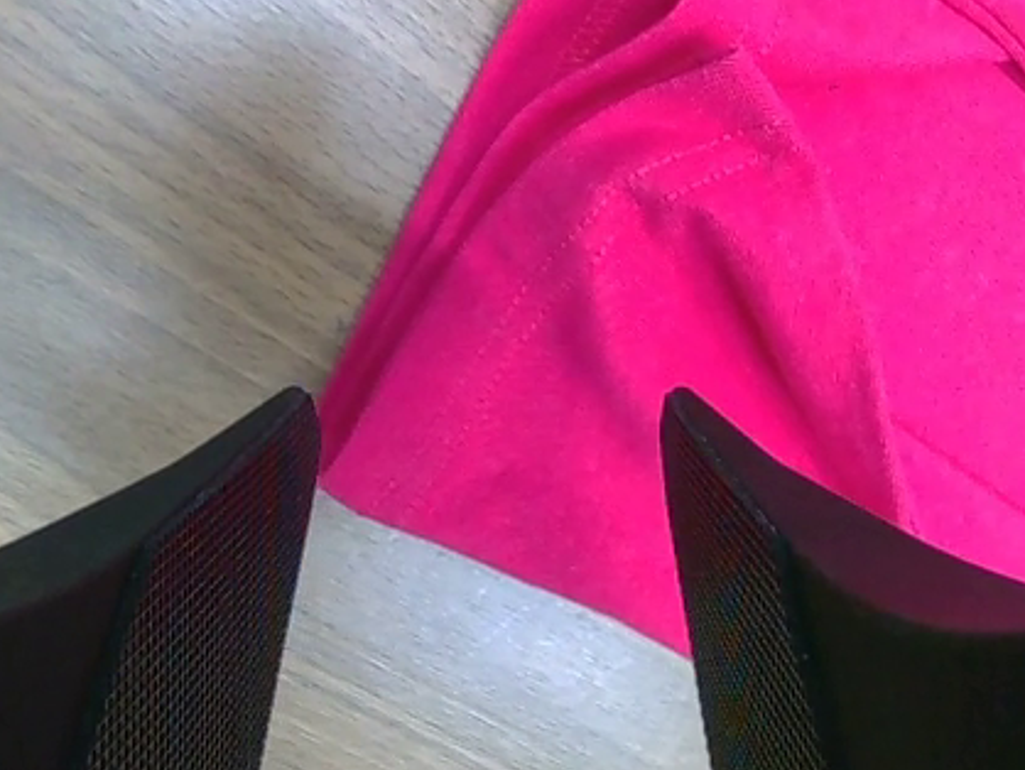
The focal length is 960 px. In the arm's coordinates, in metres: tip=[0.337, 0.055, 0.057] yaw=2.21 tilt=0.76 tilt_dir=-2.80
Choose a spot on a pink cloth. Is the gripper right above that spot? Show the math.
Pink cloth: at (879, 126)
Where the gripper would land: (438, 344)
Error right in the picture ≈ 0.100 m
Error up in the picture ≈ 0.042 m
Picture right, in the arm's axes = (cos(yaw), sin(yaw)) = (cos(2.21), sin(2.21)) = (-0.597, 0.803)
Picture up, in the arm's axes = (-sin(yaw), cos(yaw)) = (-0.803, -0.597)
Move = error right × picture right + error up × picture up = 0.100 × (-0.597, 0.803) + 0.042 × (-0.803, -0.597) = (-0.093, 0.055) m
Goal = tip + move = (0.337, 0.055) + (-0.093, 0.055) = (0.244, 0.110) m
Length of the move = √((-0.093)² + 0.055²) = 0.108 m
Lined up (within 0.02 m)? 0.108 ≥ 0.02, so no
